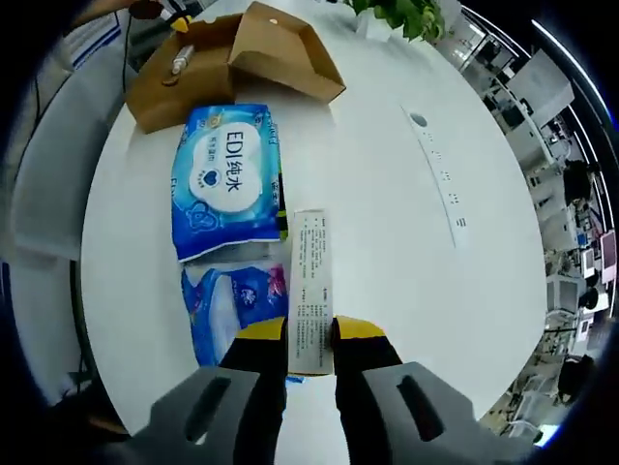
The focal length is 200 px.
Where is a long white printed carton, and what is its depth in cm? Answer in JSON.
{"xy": [311, 291], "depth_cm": 12.2}
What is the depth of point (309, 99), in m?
0.281
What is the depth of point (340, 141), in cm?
26.5
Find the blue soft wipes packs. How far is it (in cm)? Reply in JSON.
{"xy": [227, 179], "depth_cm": 18.0}
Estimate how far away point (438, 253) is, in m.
0.246
